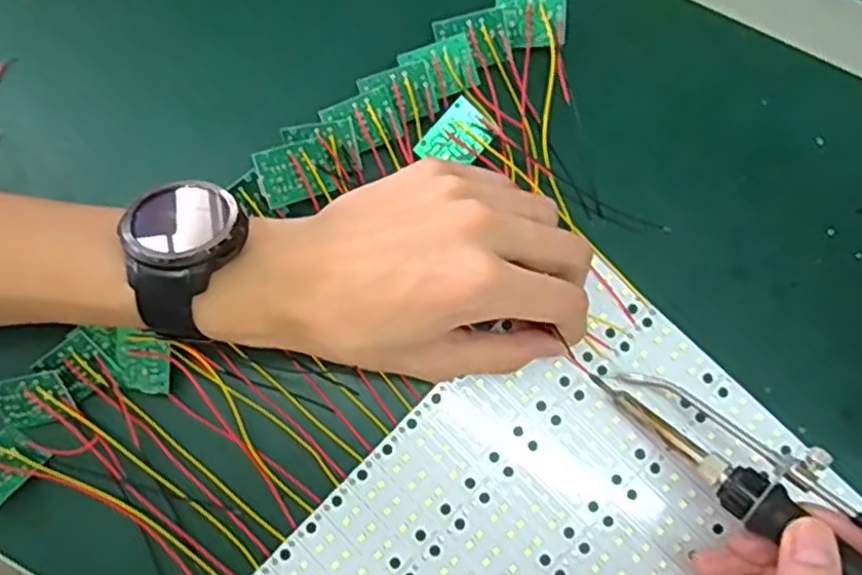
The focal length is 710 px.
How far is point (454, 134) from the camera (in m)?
0.337
